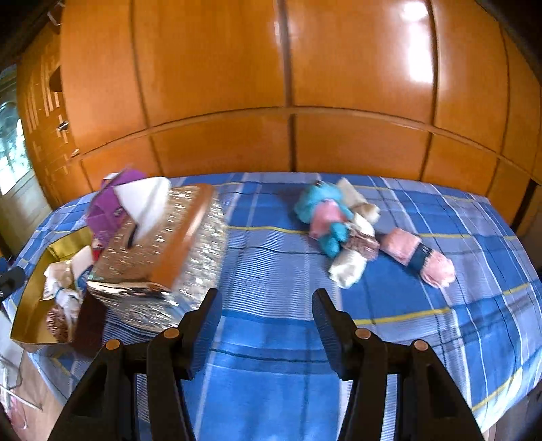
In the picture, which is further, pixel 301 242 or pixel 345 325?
pixel 301 242

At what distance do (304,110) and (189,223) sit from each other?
0.392 m

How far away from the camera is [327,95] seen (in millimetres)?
379

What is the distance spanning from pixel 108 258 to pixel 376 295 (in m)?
0.316

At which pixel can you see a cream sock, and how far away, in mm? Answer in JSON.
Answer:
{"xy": [349, 268], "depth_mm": 256}

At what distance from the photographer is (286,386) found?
0.529 ft

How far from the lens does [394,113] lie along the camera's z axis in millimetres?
373

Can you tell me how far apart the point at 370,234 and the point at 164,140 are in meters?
0.549

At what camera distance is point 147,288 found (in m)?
0.141

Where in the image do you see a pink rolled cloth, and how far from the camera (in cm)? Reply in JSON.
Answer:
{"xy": [420, 257], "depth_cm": 23.6}

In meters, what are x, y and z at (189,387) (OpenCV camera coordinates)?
(-0.077, 0.150, 0.158)

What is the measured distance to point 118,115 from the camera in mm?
420

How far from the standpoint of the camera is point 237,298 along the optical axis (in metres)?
0.242

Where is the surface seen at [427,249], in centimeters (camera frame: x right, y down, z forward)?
(23.0, 1.8, 23.3)

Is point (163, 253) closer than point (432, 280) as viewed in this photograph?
Yes

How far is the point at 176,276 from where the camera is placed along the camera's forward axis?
156mm

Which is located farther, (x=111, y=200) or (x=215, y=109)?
(x=215, y=109)

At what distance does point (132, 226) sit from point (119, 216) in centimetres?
5.1

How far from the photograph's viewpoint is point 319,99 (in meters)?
0.388
